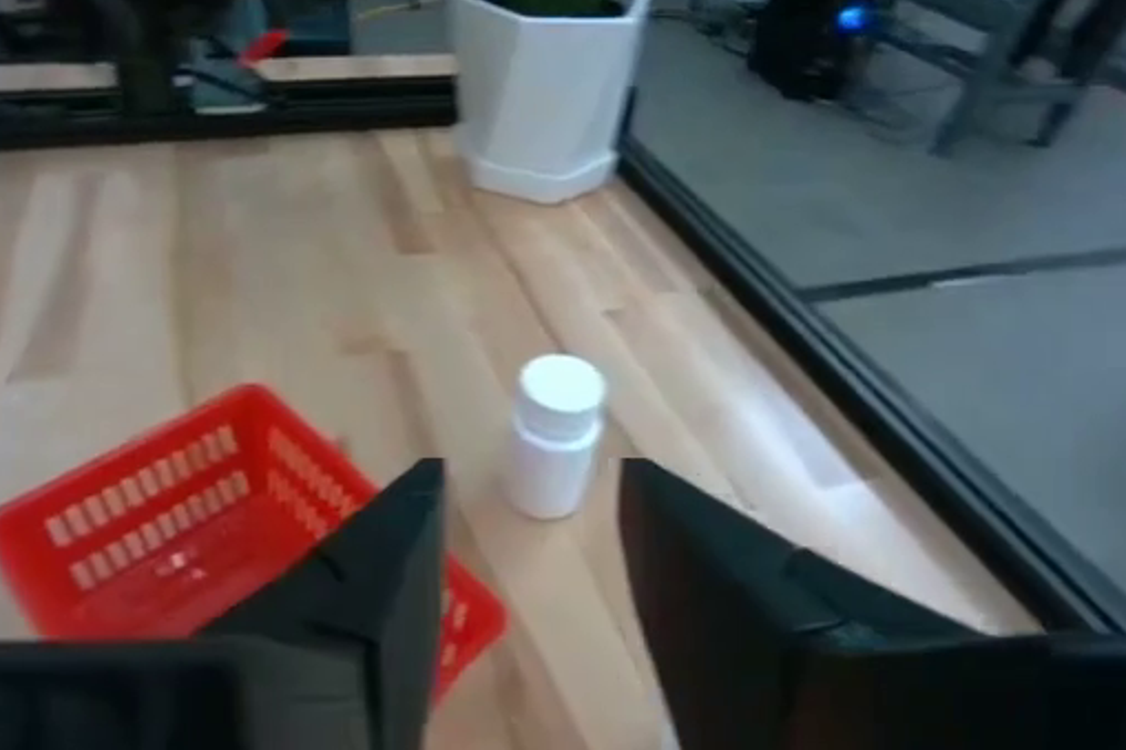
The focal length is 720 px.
Operator: How wide is the bottle at (x=560, y=381), for grasping purposes?
A: 6 cm
B: 4 cm
C: 9 cm
D: 15 cm
Robot: B
Operator: Give an estimate of the distance between the bottle at (x=560, y=381) and the basket at (x=231, y=487).
A: 15 cm
B: 9 cm
C: 5 cm
Robot: A
Operator: Give me the range from the camera to the basket.
A: 66 cm
B: 137 cm
C: 31 cm
Robot: C
